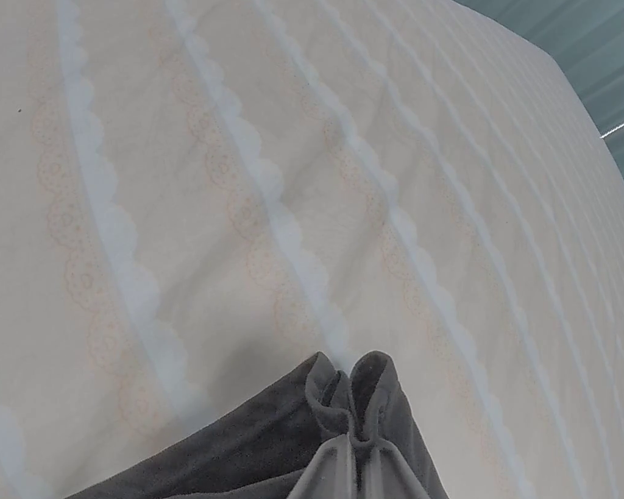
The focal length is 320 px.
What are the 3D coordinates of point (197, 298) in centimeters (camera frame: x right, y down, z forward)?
(-5.1, 2.1, 13.6)

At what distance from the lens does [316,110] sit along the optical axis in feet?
0.675

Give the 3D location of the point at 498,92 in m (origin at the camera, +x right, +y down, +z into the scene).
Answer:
(0.253, -0.227, 0.376)

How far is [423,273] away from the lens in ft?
0.629

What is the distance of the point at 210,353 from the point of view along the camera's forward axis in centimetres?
13.0

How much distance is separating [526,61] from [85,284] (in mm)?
860

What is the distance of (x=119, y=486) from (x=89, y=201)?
0.119 metres

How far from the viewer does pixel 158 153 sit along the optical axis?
15.2 centimetres

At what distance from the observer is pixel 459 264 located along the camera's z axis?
208mm

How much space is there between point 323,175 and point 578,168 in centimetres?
55.4

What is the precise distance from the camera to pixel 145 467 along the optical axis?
0.099 meters

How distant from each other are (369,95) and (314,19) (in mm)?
96

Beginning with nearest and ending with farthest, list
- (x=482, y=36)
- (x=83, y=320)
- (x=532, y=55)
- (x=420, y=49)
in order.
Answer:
1. (x=83, y=320)
2. (x=420, y=49)
3. (x=482, y=36)
4. (x=532, y=55)

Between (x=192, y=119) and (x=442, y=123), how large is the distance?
0.215 meters

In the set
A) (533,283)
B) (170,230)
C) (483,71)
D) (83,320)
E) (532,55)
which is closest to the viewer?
(83,320)

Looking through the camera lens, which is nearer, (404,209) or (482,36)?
(404,209)

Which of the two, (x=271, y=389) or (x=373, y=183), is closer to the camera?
(x=271, y=389)

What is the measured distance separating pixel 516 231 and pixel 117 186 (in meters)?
0.305

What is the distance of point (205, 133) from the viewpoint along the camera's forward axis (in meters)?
0.166

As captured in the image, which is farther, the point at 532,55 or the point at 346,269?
the point at 532,55

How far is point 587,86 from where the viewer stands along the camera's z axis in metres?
0.942

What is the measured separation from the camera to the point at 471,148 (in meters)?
0.274

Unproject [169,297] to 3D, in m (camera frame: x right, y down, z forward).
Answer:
(-0.062, 0.019, 0.131)
